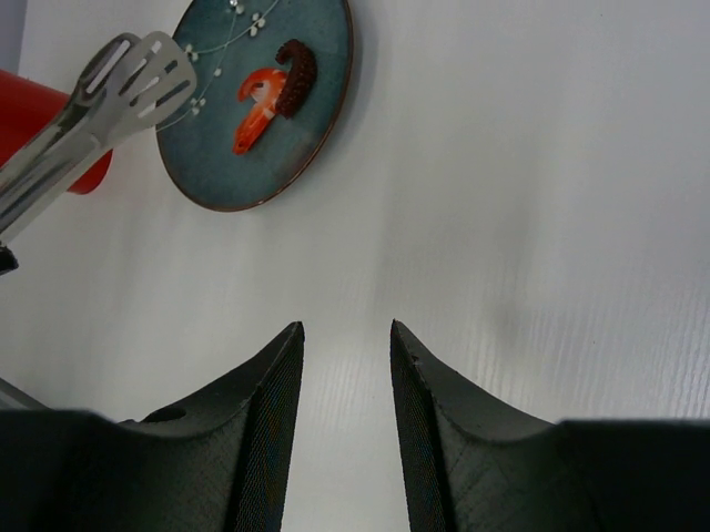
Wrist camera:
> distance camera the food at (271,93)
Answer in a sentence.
The distance between the lens and the food at (271,93) is 33.6 cm.
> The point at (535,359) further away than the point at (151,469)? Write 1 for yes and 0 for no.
1
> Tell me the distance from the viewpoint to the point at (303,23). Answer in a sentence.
The estimated depth of the point at (303,23) from the camera is 33.2 cm.
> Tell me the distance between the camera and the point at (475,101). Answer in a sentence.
Along the camera's viewing axis, the point at (475,101) is 27.3 cm out.
